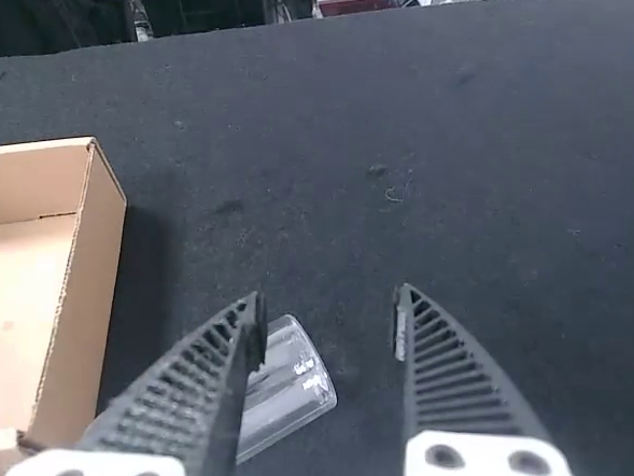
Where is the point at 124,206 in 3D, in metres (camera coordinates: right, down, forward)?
(-0.115, -0.019, 0.289)

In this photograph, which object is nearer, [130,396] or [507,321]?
[130,396]

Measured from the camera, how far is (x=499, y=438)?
82 mm

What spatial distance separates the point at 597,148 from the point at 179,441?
29.8 cm

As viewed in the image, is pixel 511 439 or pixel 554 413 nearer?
pixel 511 439

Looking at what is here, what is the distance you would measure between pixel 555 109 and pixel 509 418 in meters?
0.280

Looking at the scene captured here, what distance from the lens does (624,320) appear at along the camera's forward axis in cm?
23.6

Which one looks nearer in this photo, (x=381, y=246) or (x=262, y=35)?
(x=381, y=246)

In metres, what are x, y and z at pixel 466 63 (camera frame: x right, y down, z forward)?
(0.106, -0.124, 0.348)

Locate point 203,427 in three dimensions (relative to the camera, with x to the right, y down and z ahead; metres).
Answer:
(-0.021, 0.034, 0.090)

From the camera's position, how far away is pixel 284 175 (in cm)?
30.0

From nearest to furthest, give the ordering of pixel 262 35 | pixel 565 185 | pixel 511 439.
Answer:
pixel 511 439 → pixel 565 185 → pixel 262 35

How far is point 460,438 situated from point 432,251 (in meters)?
0.188

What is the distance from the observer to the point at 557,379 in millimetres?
224

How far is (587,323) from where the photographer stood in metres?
0.237

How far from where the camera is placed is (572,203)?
0.275 metres

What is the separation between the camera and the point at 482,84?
334mm

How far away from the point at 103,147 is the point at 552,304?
28.5cm

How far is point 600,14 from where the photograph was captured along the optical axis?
0.373m

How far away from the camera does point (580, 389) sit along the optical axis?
8.68 inches

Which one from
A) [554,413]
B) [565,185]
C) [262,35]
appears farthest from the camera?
[262,35]

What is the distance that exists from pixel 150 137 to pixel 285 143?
9.3 cm
